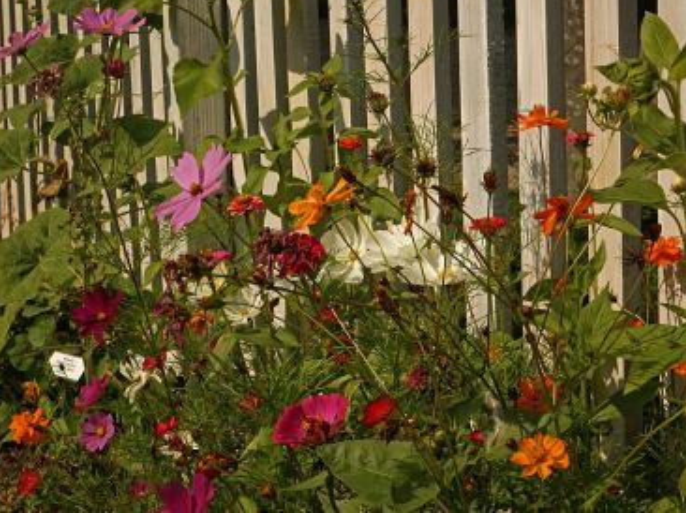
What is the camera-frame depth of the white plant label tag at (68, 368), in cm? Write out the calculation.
Edges: (48, 361), (85, 371)
Real size parallel to the image plane ≈ 8.1 cm
Size in the image = sqrt((85 - 48)^2 + (371 - 361)^2) = 38 px
Focal length ≈ 1620 px
Depth = focal length * real size / size in the image = 1620 * 8.1 / 38 = 345.3 cm
